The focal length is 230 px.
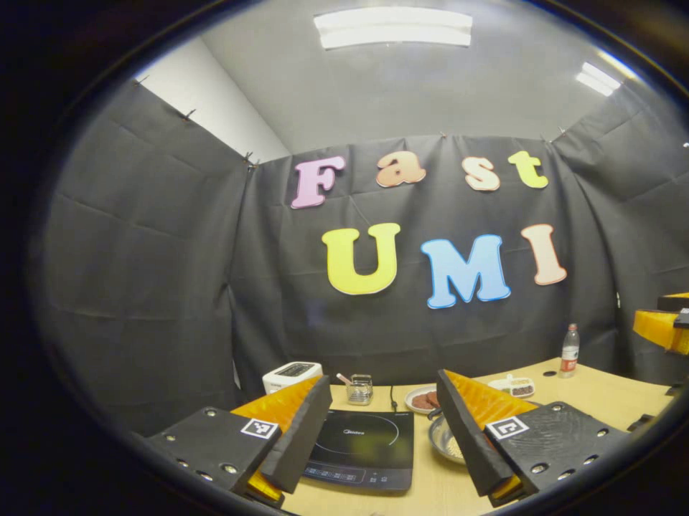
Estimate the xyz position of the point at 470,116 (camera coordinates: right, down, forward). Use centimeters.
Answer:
(133.4, -188.7, 185.3)

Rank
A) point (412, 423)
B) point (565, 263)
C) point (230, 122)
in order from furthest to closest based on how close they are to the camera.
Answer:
point (230, 122), point (565, 263), point (412, 423)

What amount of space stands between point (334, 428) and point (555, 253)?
1240 millimetres

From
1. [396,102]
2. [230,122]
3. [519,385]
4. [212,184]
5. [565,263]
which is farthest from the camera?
[396,102]

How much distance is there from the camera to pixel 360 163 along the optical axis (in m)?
1.22

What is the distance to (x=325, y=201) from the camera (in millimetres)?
1180

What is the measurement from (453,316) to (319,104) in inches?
106.64

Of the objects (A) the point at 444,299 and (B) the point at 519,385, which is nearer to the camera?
(B) the point at 519,385

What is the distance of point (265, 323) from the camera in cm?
104.3

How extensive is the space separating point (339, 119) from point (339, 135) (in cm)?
26.8

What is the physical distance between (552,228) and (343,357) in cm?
127.3

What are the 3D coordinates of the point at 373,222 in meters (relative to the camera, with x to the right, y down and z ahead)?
(0.135, -0.192, 1.069)

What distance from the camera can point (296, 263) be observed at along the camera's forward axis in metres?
1.10

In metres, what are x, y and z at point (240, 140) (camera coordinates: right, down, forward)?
(-1.087, -1.304, 1.830)

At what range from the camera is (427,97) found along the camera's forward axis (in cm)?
179.8

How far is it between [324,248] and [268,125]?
2.36m

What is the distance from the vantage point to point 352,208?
1.12m

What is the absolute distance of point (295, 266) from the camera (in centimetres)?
109.2

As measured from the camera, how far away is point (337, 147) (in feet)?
4.34

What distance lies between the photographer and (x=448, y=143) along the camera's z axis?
112.0cm

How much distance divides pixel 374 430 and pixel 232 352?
910 millimetres

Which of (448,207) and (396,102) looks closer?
(448,207)

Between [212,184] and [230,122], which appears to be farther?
[230,122]
